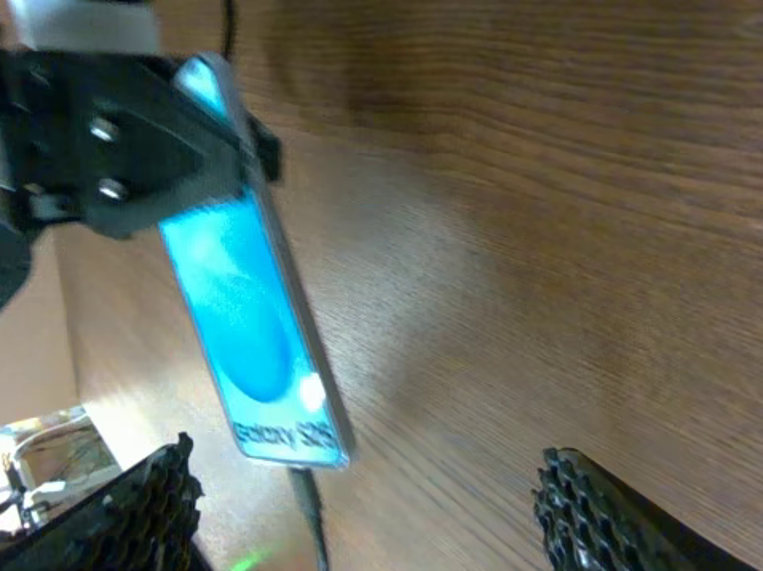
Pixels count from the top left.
From fingertips to the phone @ [230, 254], what's the distance? Spell it out.
=> five inches
